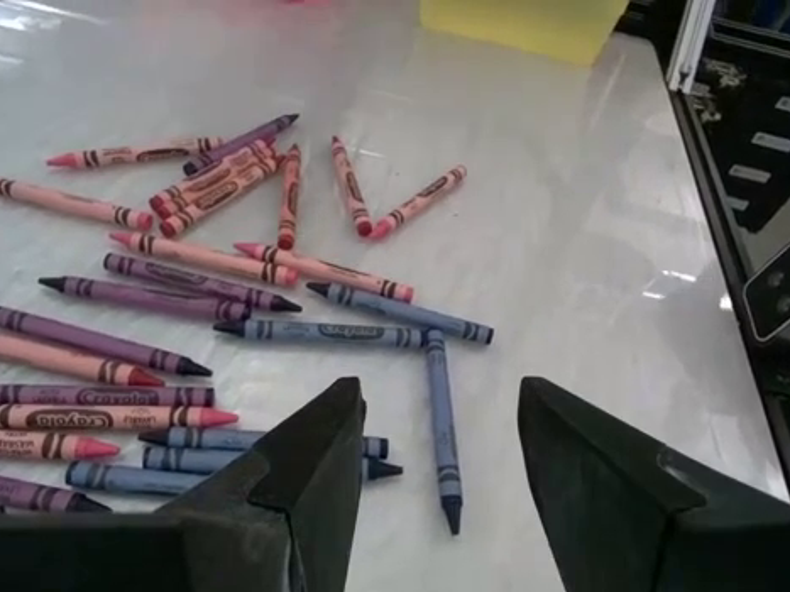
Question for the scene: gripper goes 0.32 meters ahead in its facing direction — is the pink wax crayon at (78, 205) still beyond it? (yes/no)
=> No.
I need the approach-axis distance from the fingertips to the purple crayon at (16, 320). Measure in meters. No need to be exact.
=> 0.11 meters.
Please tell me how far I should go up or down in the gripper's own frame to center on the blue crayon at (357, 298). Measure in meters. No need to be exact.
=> Down by 0.03 meters.
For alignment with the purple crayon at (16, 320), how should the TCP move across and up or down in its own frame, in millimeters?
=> Left by 162 millimeters, then down by 23 millimeters.
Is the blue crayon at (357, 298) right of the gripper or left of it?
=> Left.
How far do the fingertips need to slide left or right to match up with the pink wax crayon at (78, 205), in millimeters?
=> Left by 167 millimeters.
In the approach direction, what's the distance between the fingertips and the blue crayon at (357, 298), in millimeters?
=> 149 millimeters.
